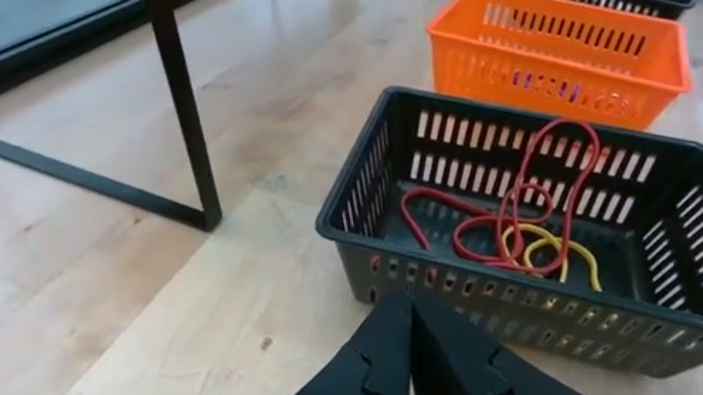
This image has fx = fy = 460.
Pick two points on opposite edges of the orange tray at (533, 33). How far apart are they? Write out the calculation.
True span ≈ 15.1 cm
Opposite edges: (428, 31), (689, 82)
Span in the image = √((689 - 428)² + (82 - 31)²) = 266 px
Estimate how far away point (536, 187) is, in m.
0.240
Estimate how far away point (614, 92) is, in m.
0.262
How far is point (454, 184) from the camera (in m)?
0.255
